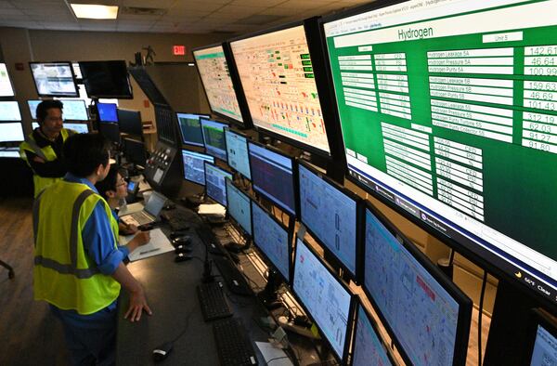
Can you tell how much farther the camera is from the keyboard at (213, 301) than from point (537, 246)?
[1] 49 inches
[2] 28 inches
-> [1]
What's the depth of point (539, 210) in this frame?
[1] 41 inches
[2] 23 inches
-> [1]
Camera distance of point (541, 236)?
[1] 41 inches
[2] 26 inches
-> [1]
depth of point (489, 37)
[1] 41 inches
[2] 21 inches
-> [1]
I'd like to know the distance between point (537, 246) and the keyboard at (213, 301).
[1] 64 inches
[2] 40 inches
-> [1]
